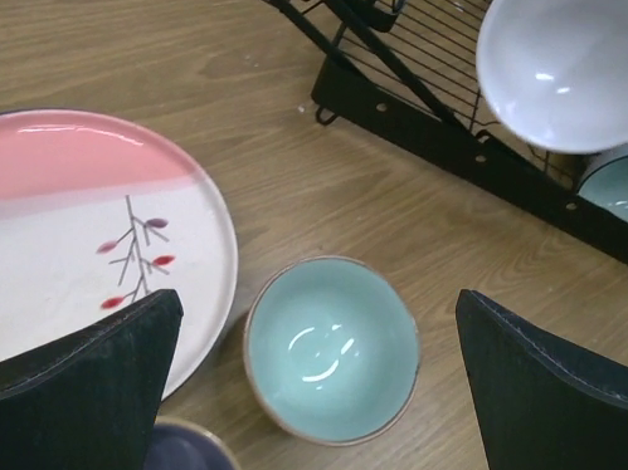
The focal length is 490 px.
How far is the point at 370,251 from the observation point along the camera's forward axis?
0.416 m

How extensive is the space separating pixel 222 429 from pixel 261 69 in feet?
1.001

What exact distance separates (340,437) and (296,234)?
0.546ft

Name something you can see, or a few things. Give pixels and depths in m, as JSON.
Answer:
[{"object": "pink-and-cream plate", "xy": [45, 223], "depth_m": 0.309}, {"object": "dish rack", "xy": [486, 160], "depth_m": 0.412}]

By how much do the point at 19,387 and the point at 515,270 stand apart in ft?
1.453

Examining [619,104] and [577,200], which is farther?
[577,200]

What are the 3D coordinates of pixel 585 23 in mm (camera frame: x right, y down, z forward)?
(161, -126, 284)

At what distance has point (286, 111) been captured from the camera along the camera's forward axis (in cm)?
44.2

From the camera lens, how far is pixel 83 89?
0.392m

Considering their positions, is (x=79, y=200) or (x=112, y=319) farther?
(x=79, y=200)

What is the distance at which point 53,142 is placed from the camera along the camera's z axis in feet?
1.085

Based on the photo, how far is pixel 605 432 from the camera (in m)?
0.066

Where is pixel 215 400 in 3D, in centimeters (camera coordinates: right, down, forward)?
(-6.7, 11.3, 33.7)

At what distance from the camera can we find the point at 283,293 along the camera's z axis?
32.6cm

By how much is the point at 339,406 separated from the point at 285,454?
55 mm

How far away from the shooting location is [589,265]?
485mm

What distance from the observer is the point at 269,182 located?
0.411m
